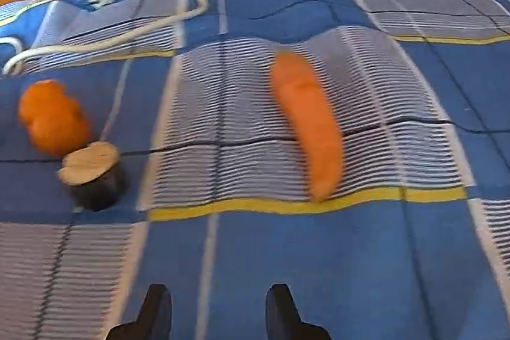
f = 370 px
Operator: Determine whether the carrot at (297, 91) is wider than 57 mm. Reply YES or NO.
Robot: NO
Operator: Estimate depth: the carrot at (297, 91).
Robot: 195 mm
